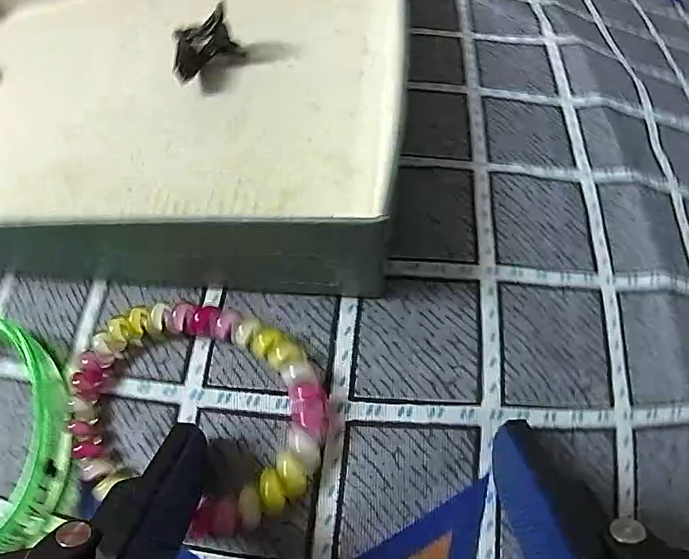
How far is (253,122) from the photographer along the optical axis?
0.588 feet

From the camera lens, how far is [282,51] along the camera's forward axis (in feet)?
0.67

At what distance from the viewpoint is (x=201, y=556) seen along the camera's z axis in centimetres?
10.9

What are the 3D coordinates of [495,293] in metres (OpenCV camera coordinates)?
(0.044, 0.004, 0.144)

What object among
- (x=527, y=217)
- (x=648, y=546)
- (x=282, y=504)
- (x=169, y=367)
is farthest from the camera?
(x=527, y=217)

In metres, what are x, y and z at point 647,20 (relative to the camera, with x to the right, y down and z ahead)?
(0.178, -0.157, 0.235)

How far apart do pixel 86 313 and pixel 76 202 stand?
1.84 inches

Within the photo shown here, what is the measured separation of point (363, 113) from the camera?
0.18m

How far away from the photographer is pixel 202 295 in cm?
14.6

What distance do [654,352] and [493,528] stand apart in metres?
0.07

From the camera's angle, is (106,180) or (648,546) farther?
(106,180)

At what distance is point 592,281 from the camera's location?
14.5cm

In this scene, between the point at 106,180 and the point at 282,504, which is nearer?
the point at 282,504

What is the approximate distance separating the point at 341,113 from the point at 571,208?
0.09 meters

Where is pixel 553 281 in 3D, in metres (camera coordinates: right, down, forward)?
(0.063, 0.000, 0.145)

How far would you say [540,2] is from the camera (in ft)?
0.75

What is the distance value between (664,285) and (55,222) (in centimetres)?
18.3

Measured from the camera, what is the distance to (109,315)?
5.67 inches

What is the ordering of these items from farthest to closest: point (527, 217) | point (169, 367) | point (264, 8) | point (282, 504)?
1. point (264, 8)
2. point (527, 217)
3. point (169, 367)
4. point (282, 504)

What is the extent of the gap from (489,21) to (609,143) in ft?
0.30

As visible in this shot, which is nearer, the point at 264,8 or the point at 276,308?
the point at 276,308

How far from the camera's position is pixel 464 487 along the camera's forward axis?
11.7 centimetres

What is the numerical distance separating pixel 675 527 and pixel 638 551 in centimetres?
6.3
